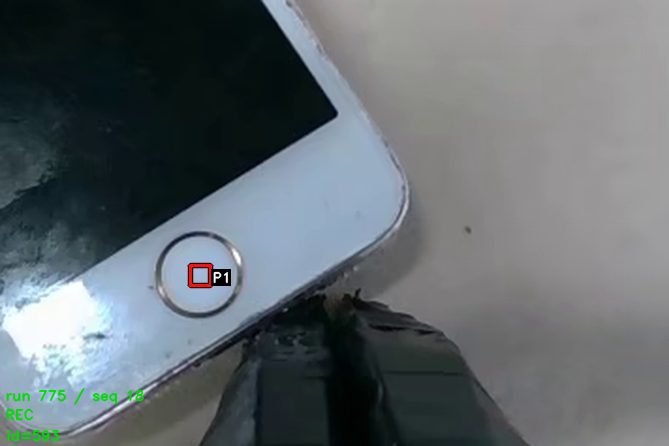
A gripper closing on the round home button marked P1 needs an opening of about 1 cm.
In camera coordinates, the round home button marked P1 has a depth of 9 cm.
